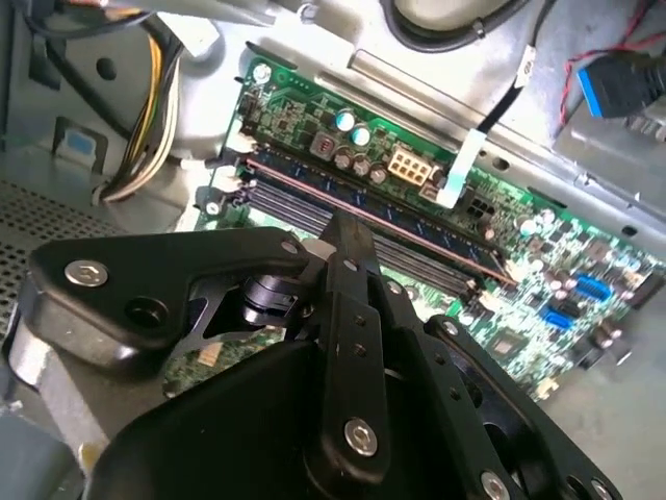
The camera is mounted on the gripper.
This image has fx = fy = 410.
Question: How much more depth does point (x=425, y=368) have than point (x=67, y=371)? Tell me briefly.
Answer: The range offset of point (x=425, y=368) beyond point (x=67, y=371) is 2.3 centimetres.

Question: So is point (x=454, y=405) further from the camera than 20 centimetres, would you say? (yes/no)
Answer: No

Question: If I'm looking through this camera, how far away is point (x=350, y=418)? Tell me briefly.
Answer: Measured from the camera, point (x=350, y=418) is 6.5 centimetres away.

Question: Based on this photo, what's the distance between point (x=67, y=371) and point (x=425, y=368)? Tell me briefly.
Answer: Point (x=67, y=371) and point (x=425, y=368) are 6.5 centimetres apart.

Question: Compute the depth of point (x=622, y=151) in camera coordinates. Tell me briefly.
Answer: Seen from the camera, point (x=622, y=151) lies at a depth of 15.9 centimetres.

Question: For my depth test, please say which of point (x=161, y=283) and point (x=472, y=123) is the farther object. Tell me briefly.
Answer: Looking at point (x=161, y=283) and point (x=472, y=123), the one further back is point (x=472, y=123).

